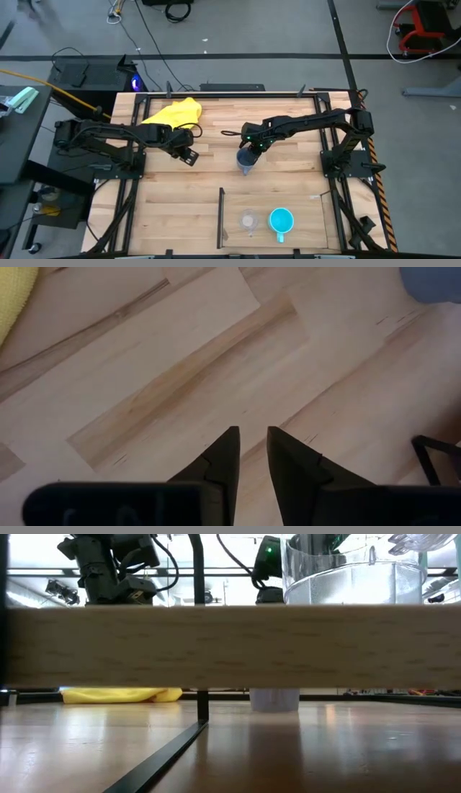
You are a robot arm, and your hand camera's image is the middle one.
vertical aim offset for the mug located at [434, 281], gripper frame (centimetres; count down as positive) ... -8
the mug located at [434, 281] horizontal side vs hand ... right
tool tip to the mug located at [434, 281] along axis (centimetres) ... 13
